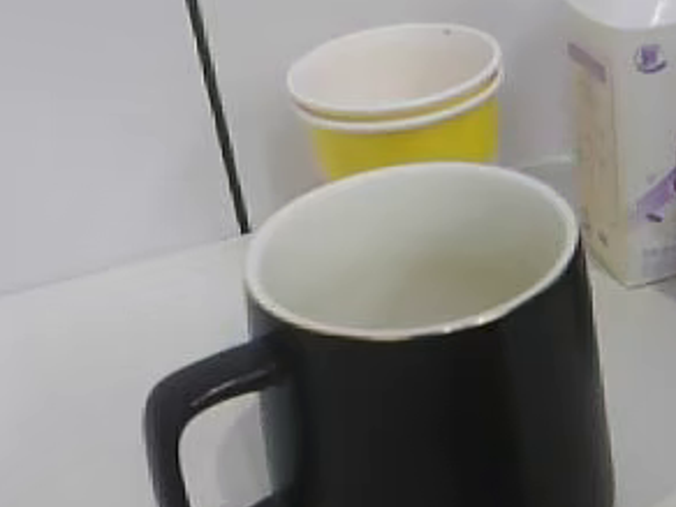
### Give the depth of the point at 269,422 relative to the camera. In mm, please.
273mm

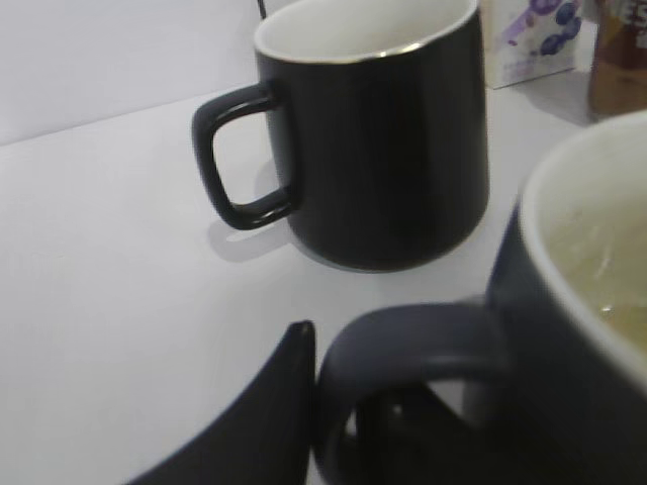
### Give the depth of the point at 292,212 relative to the camera. In mm, please.
201mm

